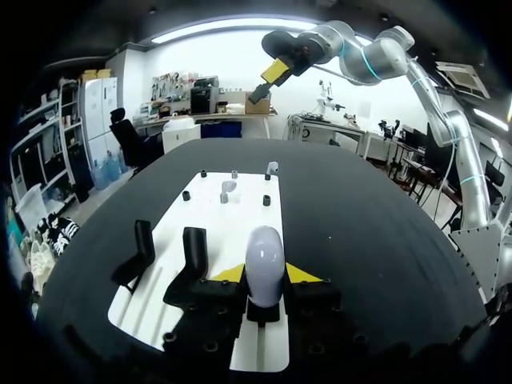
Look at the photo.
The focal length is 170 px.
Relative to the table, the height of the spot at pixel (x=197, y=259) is 1.2 inches.
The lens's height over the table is 5.6 inches.
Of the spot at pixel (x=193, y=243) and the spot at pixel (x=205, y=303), the spot at pixel (x=205, y=303) is higher.
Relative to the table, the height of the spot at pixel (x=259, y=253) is 2.6 inches.
